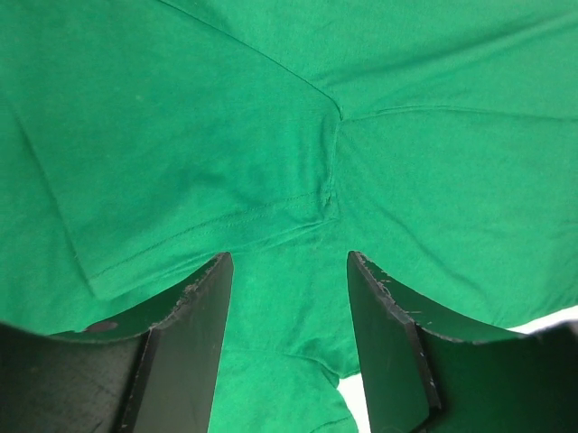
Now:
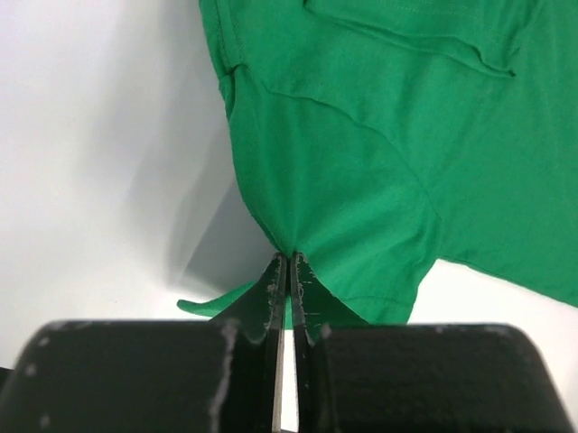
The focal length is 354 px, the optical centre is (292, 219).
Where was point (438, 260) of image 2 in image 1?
[337, 379]
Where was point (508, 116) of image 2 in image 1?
[349, 245]
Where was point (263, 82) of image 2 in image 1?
hidden
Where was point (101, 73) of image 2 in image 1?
out of view
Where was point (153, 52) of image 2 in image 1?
out of view
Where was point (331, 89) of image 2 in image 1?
hidden
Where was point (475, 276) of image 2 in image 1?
hidden
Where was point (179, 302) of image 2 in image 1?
out of view
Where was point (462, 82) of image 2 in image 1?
[290, 249]
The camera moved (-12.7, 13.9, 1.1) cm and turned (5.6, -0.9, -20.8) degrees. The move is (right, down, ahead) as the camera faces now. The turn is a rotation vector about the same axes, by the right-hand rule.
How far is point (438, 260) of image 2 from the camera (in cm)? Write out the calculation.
In image 1: (337, 379)
Lens distortion: small
Without the rotation = (337, 379) rotated by (-5.6, 0.9, 20.8) degrees = (276, 429)
Parallax in y = 429 − 260 = 169 px
Pixels from centre = 429 − 219 = 210 px
Depth = (focal length × move down − pixels from centre × move ahead) ÷ parallax = (354 × 13.9 − 210 × 1.1) ÷ 169 = (4920.6 − 231) ÷ 169 = 4689.6 ÷ 169 = 27.7 cm
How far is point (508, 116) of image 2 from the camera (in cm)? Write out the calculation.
In image 1: (349, 245)
Lens distortion: small
Without the rotation = (349, 245) rotated by (-5.6, 0.9, 20.8) degrees = (336, 299)
Parallax in y = 299 − 116 = 183 px
Pixels from centre = 299 − 219 = 80 px
Depth = (focal length × move down − pixels from centre × move ahead) ÷ parallax = (354 × 13.9 − 80 × 1.1) ÷ 183 = (4920.6 − 88) ÷ 183 = 4832.6 ÷ 183 = 26.4 cm
